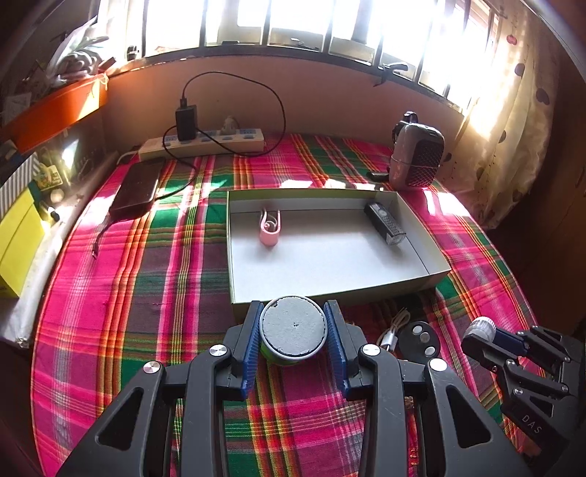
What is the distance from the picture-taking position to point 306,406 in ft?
0.48

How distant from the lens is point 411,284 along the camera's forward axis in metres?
0.21

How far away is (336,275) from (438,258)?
0.13 metres

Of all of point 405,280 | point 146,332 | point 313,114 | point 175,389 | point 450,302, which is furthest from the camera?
point 313,114

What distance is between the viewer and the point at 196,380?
0.201 ft

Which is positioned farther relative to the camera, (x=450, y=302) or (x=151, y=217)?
(x=151, y=217)

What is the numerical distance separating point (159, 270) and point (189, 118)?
0.30m

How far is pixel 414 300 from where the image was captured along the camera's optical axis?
22.5cm

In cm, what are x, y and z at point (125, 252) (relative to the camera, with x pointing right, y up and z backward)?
(-19.9, -0.4, -21.4)

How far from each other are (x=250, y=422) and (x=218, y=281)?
13.4 cm

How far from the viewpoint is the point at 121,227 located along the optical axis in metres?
0.23

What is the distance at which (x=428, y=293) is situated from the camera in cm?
23.4

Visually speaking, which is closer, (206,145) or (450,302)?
(450,302)

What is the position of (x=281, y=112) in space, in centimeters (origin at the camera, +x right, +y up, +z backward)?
(-2.7, 32.4, -46.5)

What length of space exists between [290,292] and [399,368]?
6.02 inches

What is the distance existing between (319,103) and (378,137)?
203 millimetres

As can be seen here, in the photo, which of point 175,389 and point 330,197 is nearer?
point 175,389

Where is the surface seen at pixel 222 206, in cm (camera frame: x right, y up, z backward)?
(-9.2, 5.6, -28.4)

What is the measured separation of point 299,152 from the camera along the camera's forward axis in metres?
0.44

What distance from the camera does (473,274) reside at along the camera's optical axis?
0.878 ft

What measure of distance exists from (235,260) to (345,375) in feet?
0.59

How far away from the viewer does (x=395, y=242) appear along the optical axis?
10.70 inches

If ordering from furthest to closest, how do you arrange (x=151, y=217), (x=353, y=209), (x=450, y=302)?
(x=353, y=209) → (x=151, y=217) → (x=450, y=302)
